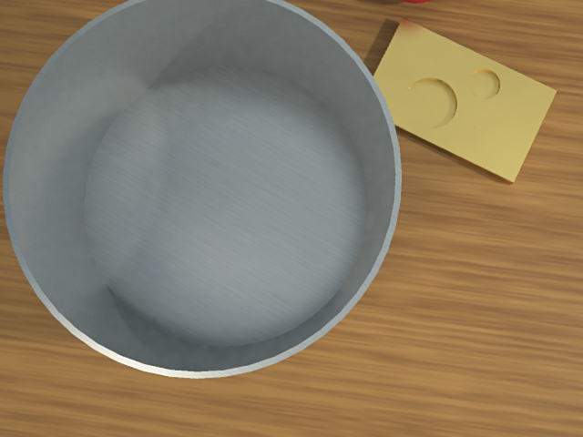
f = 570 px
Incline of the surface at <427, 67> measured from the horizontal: 0 deg
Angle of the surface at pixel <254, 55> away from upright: 1 deg
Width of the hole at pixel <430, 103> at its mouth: 1.5 inches
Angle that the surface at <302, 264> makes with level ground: 0 deg
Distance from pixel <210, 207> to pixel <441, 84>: 7.4 inches
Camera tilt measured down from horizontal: 83 deg
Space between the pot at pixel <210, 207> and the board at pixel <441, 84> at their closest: 0.5 inches
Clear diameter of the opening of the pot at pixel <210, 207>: 8.0 inches
